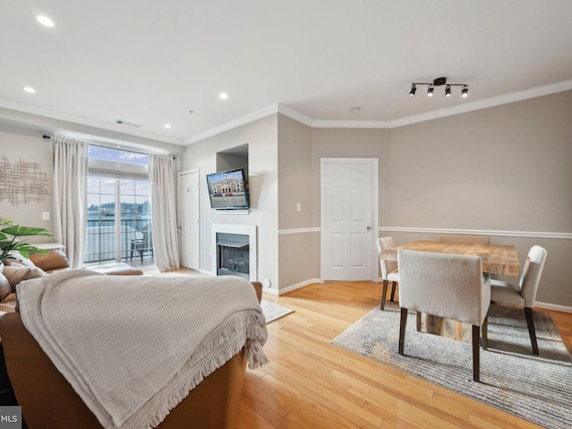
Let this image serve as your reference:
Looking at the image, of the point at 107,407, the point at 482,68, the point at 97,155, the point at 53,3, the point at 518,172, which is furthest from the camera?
the point at 97,155

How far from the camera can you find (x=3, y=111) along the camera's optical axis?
10.3 feet

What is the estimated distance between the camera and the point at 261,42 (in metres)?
2.22

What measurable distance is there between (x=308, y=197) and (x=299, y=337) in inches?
87.6

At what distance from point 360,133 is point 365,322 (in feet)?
9.51

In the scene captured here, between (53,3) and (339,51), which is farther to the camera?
(339,51)

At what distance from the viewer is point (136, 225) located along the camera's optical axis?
480 cm

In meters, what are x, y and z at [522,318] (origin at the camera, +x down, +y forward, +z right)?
(1.07, 2.75, 2.42)

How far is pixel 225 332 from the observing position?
101 centimetres

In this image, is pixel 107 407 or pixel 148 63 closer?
pixel 107 407

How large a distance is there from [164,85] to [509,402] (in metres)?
4.02

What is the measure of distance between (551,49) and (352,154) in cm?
227

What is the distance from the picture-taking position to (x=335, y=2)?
1.83 metres

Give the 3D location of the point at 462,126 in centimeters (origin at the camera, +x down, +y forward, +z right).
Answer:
(-122, 364, 242)

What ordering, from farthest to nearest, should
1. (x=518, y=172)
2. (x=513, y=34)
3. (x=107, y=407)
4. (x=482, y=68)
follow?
(x=518, y=172)
(x=482, y=68)
(x=513, y=34)
(x=107, y=407)

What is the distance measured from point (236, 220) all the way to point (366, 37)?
2.91 metres

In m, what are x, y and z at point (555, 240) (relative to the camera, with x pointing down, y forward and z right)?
(0.30, 3.10, 3.09)

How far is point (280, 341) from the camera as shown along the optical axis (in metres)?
2.28

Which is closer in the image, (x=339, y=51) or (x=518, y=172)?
(x=339, y=51)

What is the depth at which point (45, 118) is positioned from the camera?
136 inches

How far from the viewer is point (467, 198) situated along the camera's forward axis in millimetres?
3614

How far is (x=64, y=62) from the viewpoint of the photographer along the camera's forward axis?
2383mm

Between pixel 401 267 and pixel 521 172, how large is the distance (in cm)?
253
